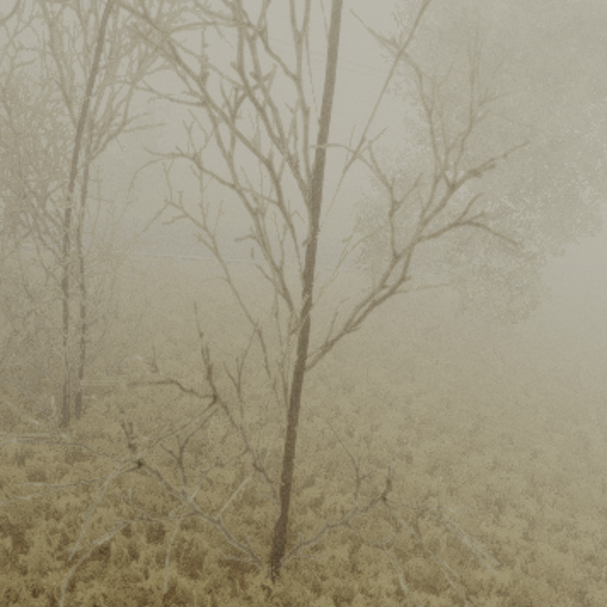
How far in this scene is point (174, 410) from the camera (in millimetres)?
12466

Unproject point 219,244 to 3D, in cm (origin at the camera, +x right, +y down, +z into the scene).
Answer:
(-388, -281, 2740)

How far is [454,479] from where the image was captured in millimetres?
11673

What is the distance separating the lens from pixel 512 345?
64.7 ft

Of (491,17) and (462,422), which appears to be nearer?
(462,422)

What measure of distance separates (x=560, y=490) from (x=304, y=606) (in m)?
6.86

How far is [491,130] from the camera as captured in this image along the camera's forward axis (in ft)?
49.5

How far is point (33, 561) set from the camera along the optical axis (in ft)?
27.1

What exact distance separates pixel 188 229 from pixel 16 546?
21.9 meters

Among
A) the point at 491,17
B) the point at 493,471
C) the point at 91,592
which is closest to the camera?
the point at 91,592

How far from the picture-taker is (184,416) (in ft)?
41.2

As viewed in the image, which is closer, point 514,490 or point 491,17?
point 514,490

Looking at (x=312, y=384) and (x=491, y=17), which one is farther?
(x=491, y=17)

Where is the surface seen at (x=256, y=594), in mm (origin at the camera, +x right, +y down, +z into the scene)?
(-670, 4518, 8541)

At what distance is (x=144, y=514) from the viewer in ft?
22.8

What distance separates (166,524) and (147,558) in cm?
68

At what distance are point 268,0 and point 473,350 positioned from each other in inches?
574

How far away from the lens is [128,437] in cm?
660

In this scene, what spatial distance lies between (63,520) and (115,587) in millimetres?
1902

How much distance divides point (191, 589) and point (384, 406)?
24.2 ft

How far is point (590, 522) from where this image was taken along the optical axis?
10014 mm

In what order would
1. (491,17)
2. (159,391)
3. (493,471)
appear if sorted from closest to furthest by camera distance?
(493,471)
(159,391)
(491,17)
